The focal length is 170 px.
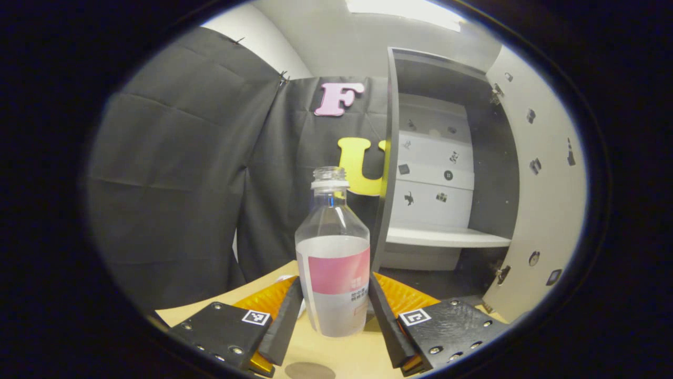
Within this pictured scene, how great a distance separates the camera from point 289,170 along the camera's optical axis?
35.84 inches

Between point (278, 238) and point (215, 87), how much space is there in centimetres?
106.4

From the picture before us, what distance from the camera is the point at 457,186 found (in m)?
0.539

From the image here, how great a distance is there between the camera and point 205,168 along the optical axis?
0.646m

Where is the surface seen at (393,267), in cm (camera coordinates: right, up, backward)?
(21.9, -32.1, -54.8)

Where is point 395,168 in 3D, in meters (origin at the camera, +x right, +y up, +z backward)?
(0.114, 0.053, -0.303)

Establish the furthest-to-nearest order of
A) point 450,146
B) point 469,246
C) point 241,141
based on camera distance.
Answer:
point 241,141, point 450,146, point 469,246

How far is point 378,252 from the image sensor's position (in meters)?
0.297

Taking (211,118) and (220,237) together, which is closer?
(211,118)

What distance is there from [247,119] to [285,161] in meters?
0.409

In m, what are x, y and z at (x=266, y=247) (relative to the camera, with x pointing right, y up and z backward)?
(-0.422, -0.382, -0.915)

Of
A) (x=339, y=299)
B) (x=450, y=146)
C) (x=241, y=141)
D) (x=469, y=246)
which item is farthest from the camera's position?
(x=241, y=141)

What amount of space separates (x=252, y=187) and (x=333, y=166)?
503mm

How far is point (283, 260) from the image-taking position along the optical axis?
904mm

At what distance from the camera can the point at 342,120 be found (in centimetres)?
89.8

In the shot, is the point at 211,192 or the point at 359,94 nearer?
the point at 211,192

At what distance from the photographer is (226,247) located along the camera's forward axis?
2.536 feet

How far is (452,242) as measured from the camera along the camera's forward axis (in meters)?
0.303

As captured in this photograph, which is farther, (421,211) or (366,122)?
(366,122)

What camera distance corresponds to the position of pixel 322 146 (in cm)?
89.3

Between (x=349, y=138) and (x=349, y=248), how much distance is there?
84.2cm

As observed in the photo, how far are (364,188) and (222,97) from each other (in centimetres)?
96.6

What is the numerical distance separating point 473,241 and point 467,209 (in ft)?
1.026
